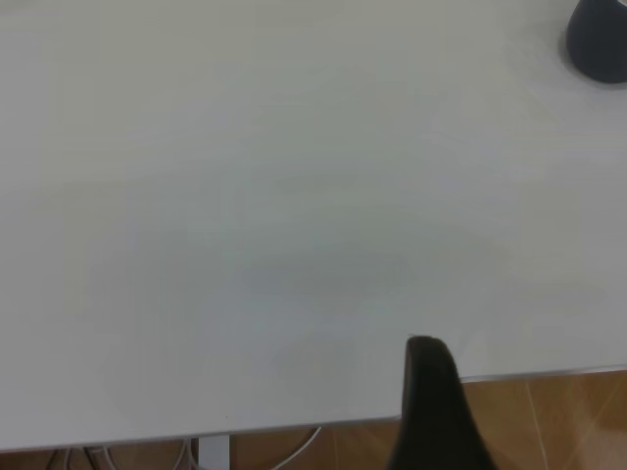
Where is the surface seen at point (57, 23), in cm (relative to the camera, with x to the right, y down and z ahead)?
(-26.9, -22.5, 62.2)

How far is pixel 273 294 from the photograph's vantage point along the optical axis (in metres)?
0.48

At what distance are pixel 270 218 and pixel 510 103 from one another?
25.3 centimetres

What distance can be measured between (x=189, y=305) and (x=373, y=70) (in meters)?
0.29

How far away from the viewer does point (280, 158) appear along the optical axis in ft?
1.78

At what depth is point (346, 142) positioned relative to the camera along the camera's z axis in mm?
550

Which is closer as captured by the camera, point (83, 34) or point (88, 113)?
point (88, 113)

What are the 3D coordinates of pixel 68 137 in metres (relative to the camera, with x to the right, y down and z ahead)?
(-0.231, -0.096, 0.556)

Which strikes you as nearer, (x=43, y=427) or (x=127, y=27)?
(x=43, y=427)

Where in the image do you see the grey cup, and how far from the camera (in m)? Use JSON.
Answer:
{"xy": [600, 44], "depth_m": 0.547}

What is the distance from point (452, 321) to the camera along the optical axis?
1.539 ft

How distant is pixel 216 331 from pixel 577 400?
1141mm

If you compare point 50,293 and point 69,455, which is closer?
point 50,293

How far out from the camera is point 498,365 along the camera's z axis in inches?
17.84

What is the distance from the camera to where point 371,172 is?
535 millimetres

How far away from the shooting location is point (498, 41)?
60.3 cm

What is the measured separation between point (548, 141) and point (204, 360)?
1.171 ft

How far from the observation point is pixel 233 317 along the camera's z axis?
0.47 m
